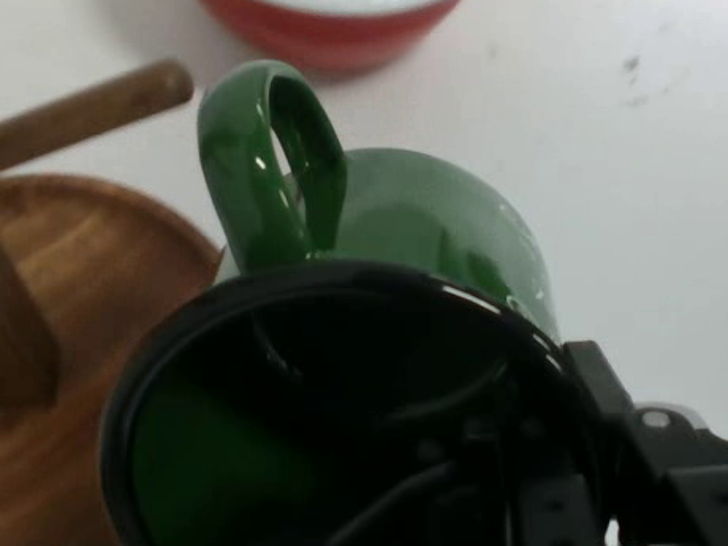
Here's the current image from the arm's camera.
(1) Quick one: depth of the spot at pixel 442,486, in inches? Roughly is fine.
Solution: approx. 6 inches
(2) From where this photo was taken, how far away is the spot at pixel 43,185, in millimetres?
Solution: approx. 349 millimetres
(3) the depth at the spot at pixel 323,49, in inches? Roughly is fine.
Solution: approx. 14 inches
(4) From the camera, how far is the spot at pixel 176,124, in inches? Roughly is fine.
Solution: approx. 15 inches
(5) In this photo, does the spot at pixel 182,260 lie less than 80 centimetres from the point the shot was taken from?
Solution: yep
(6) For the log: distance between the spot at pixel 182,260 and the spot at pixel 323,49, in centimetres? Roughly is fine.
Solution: approx. 9 centimetres
